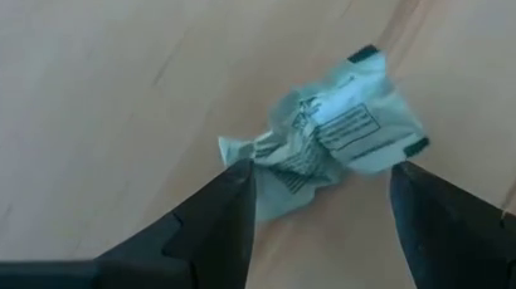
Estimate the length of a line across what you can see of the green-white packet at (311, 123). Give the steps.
Physical size ≈ 2.8 cm
Endpoints: (293, 89), (341, 179)
Apparent size = √((341 − 293)² + (179 − 89)²) = 102 px
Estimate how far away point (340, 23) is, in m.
0.12
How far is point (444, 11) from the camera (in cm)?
11.6
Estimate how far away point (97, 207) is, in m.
0.11
